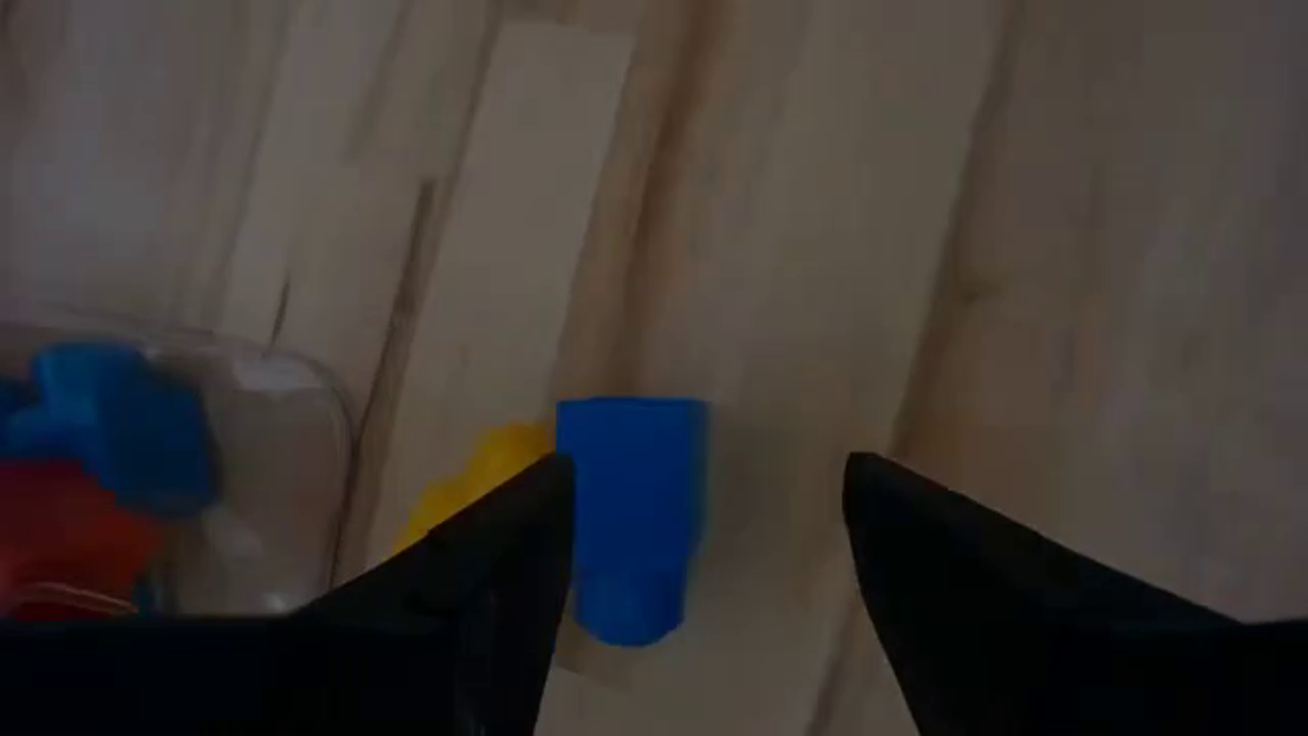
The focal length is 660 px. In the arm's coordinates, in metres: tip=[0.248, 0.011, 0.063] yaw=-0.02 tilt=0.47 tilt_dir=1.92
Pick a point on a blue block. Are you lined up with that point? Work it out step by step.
Blue block: pixel (630, 512)
Going straight down, the gripper lands at: (746, 468)
Error right in the picture ≈ -0.024 m
Error up in the picture ≈ -0.007 m
Picture right, in the arm's axes = (cos(yaw), sin(yaw)) = (cos(-0.02), sin(-0.02)) = (1.000, -0.020)
Picture up, in the arm's axes = (-sin(yaw), cos(yaw)) = (0.020, 1.000)
Move = error right × picture right + error up × picture up = -0.024 × (1.000, -0.020) + (-0.007) × (0.020, 1.000) = (-0.024, -0.007) m
Goal = tip + move = (0.248, 0.011) + (-0.024, -0.007) = (0.224, 0.004) m
Distance to move = √((-0.024)² + (-0.007)²) = 0.025 m
Lined up (within 0.02 m)? 0.025 ≥ 0.02, so no
